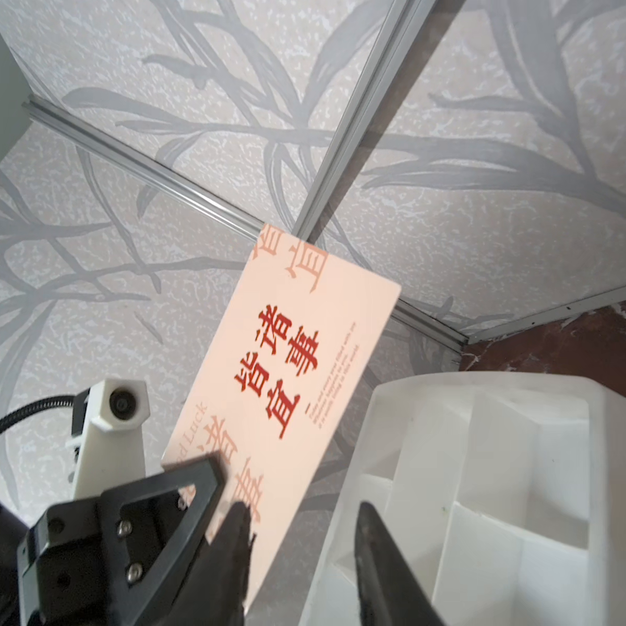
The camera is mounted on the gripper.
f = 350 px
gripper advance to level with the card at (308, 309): 8.0cm.
